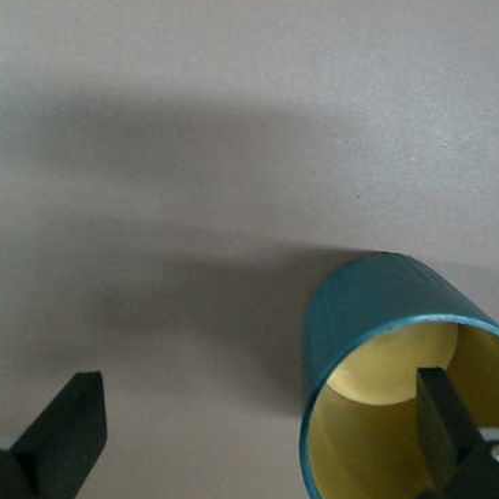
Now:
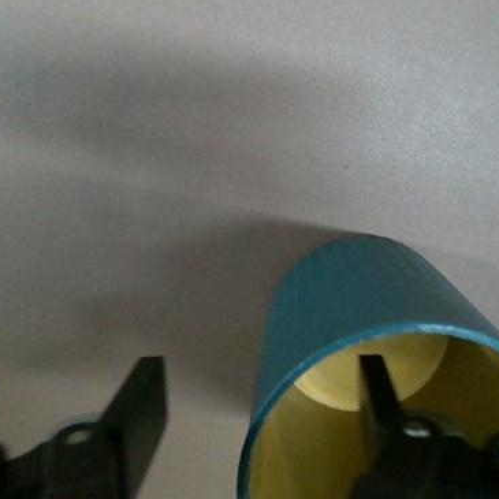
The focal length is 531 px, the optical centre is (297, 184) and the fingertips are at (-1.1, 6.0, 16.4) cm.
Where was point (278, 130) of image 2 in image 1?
[291, 167]
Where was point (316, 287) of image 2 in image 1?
[344, 297]
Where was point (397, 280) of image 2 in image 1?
[408, 286]
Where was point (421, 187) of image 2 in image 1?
[423, 209]
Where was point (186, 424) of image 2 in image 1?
[235, 428]
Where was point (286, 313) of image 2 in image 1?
[322, 320]
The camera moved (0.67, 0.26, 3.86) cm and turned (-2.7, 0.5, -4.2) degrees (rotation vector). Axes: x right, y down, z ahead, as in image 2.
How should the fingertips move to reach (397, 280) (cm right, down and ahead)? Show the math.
Match in image 1: (408, 286)
Lens distortion: small
With the camera's turn undone = (408, 286) rotated by (2.7, -0.5, 4.2) degrees = (396, 268)
Shift in y = 268 - 280 = -12 px
Pixels from centre = 268 - 184 = 84 px
Depth = (focal length * move down - pixels from centre * move ahead) / shift = (531 * 0.26 - 84 * 3.86) / (-12) = (138.06 - 324.24) / (-12) = -186.18 / (-12) = 15.5 cm
Right of the camera = (x - centre x) * depth / focal length = (397 - 297) * 15.5 / 531 = 2.9 cm
Down from the camera = (y - centre y) * depth / focal length = (280 - 184) * 15.5 / 531 = 2.8 cm
From the fingertips = (right, down, depth) - fingertips = (2.9, 2.8, 15.5) - (-1.1, 6.0, 16.4) = (4.0, -3.2, -0.9) cm
Is that point where the fingertips would close? no
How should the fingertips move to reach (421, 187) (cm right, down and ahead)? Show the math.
Match in image 1: (423, 209)
Lens distortion: small
With the camera's turn undone = (423, 209) rotated by (2.7, -0.5, 4.2) degrees = (417, 193)
Shift in y = 193 - 187 = 6 px, too small to triangulate
Estimated depth ~ 20.7 cm
Right of the camera = (x - centre x) * depth / focal length = (421 - 297) * 20.7 / 531 = 4.8 cm
Down from the camera = (y - centre y) * depth / focal length = (187 - 184) * 20.7 / 531 = 0.1 cm
From the fingertips = (right, down, depth) - fingertips = (4.8, 0.1, 20.7) - (-1.1, 6.0, 16.4) = (5.9, -5.9, 4.3) cm
Is that point where the fingertips would close? no
